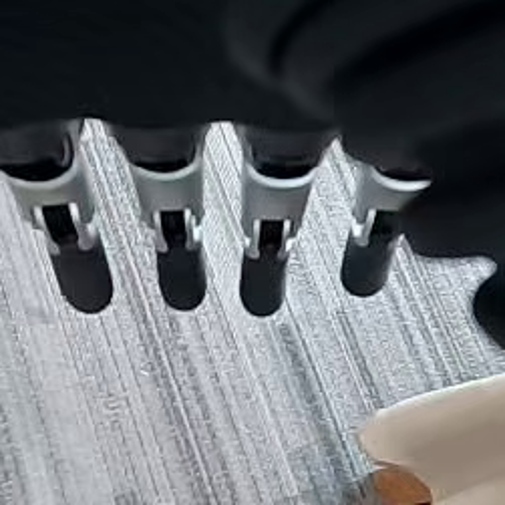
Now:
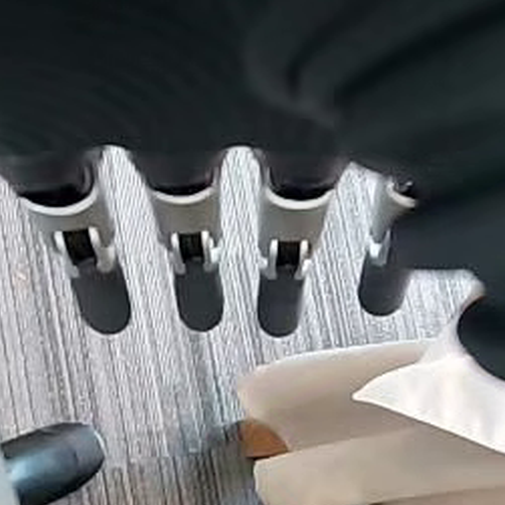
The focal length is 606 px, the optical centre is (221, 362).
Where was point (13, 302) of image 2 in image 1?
[141, 399]
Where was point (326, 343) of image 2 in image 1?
[445, 379]
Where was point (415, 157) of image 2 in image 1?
on the gripper
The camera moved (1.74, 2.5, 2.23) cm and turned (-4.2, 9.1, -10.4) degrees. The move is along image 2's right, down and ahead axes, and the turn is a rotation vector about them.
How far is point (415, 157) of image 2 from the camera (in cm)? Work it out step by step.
In image 1: it moves with the camera, so can't triangulate
Depth ~ 6.3 cm
